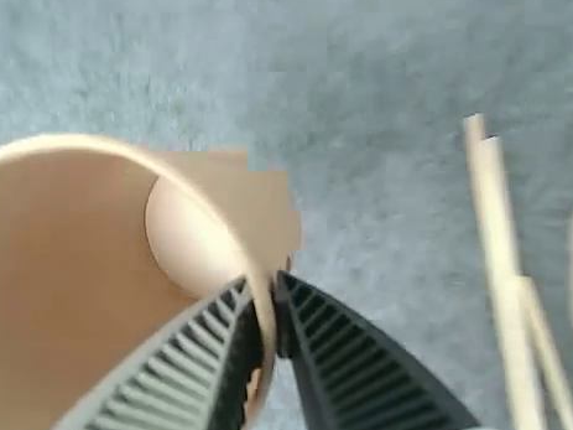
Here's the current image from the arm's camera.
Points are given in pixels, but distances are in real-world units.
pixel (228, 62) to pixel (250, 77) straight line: 1.4 centimetres
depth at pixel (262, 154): 29.2 centimetres
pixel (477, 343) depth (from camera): 27.2 centimetres
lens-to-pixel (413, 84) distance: 28.9 centimetres
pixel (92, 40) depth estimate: 30.1 centimetres
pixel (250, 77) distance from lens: 29.3 centimetres
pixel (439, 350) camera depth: 27.5 centimetres
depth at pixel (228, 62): 29.4 centimetres
